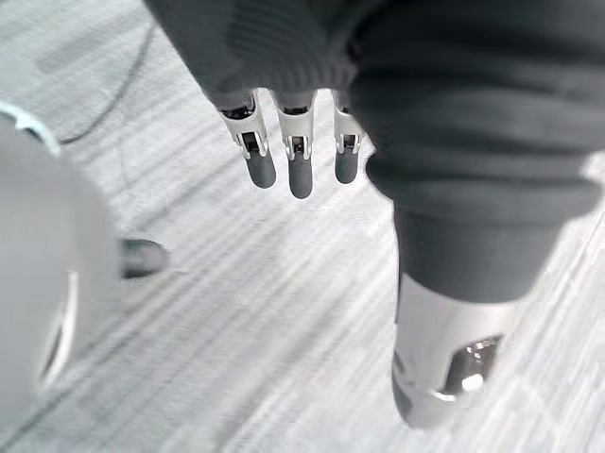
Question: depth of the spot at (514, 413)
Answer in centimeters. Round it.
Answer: Approx. 95 cm

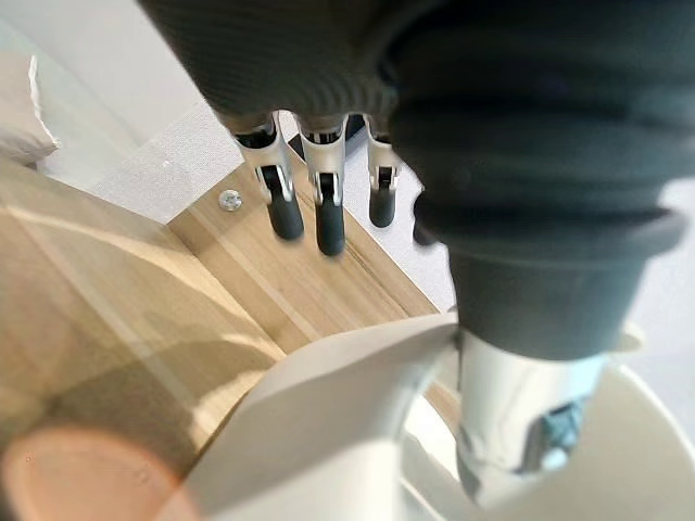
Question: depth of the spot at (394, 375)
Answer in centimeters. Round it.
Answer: Approx. 7 cm

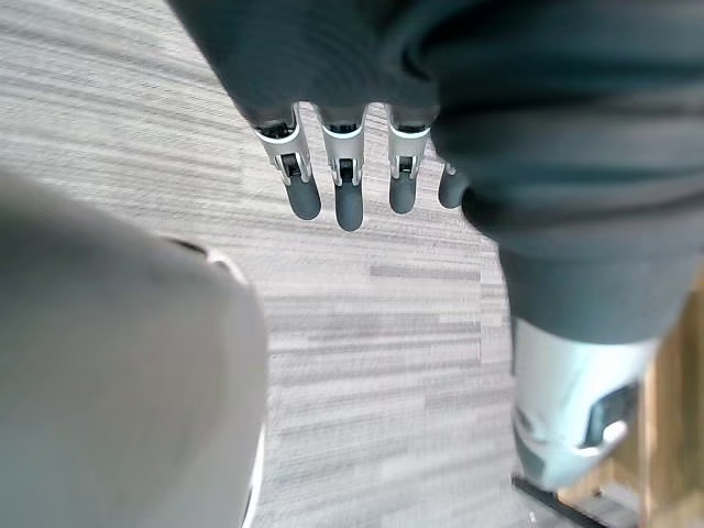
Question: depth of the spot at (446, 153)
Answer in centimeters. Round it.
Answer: Approx. 6 cm

